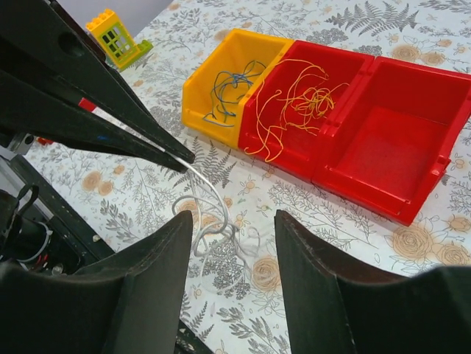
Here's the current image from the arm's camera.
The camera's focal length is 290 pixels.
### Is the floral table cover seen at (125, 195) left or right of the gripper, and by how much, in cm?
18.3 left

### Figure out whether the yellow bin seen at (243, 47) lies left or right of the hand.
right

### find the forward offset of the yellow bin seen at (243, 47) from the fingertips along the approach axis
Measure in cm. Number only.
41.4

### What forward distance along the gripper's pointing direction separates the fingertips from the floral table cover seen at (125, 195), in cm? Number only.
20.7

